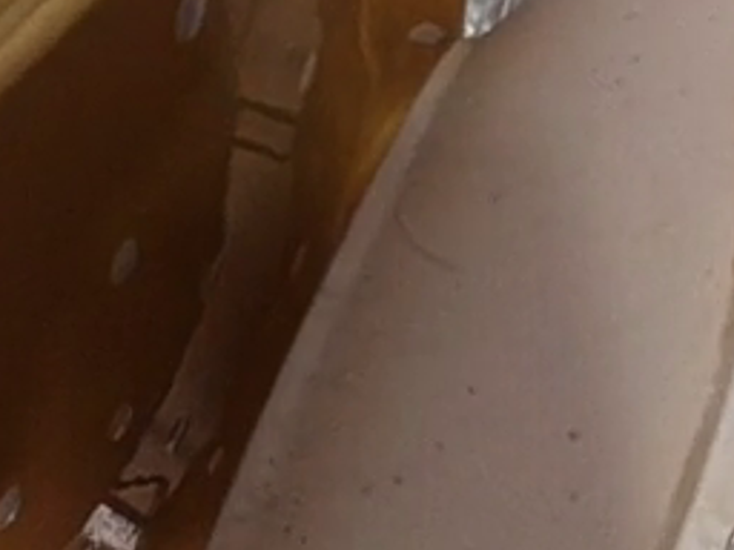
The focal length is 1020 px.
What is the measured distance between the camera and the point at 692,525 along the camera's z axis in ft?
0.869

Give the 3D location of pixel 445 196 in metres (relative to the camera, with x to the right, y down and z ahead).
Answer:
(0.006, -0.006, 0.082)

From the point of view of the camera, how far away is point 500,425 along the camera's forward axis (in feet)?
0.233

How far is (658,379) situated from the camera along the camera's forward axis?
2.59 inches

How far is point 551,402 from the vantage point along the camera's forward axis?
70 mm

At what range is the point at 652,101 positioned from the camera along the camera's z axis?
0.241ft

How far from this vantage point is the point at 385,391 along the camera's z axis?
7.8 centimetres

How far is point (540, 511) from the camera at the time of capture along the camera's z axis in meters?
0.067

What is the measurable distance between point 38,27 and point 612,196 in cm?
4.4

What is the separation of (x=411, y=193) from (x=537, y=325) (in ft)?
0.061

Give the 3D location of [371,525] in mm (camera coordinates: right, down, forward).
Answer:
(0, 19, 75)

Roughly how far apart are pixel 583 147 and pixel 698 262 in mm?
14

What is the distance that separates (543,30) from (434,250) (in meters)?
0.021

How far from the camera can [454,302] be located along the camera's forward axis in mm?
77

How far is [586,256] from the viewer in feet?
0.236

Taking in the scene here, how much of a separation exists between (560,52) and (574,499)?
0.036 metres

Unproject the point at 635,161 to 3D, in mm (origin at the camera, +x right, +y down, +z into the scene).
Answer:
(20, -8, 72)
